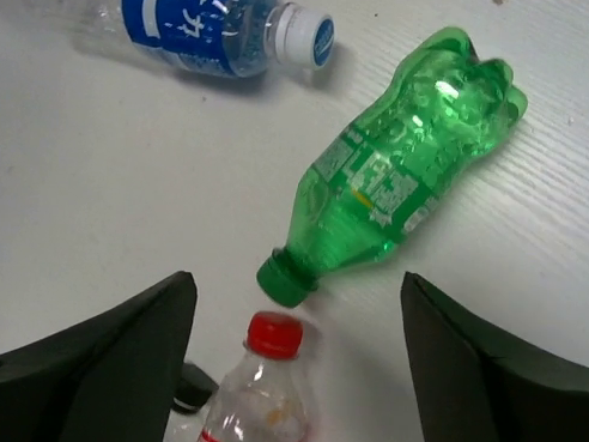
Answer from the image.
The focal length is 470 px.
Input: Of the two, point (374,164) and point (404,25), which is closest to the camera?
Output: point (374,164)
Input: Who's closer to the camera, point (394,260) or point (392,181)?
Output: point (392,181)
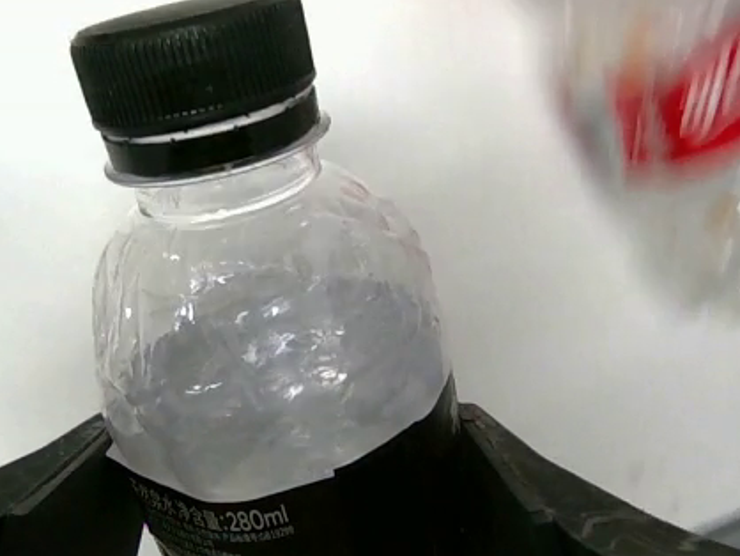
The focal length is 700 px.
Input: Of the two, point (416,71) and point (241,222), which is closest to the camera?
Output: point (241,222)
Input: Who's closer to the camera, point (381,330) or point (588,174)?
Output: point (381,330)
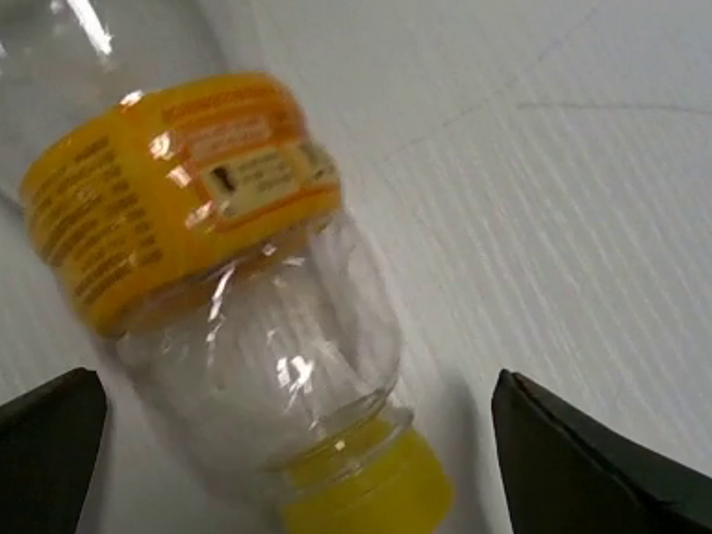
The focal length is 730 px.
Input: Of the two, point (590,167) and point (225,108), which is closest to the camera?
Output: point (225,108)
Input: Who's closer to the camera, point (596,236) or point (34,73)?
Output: point (34,73)
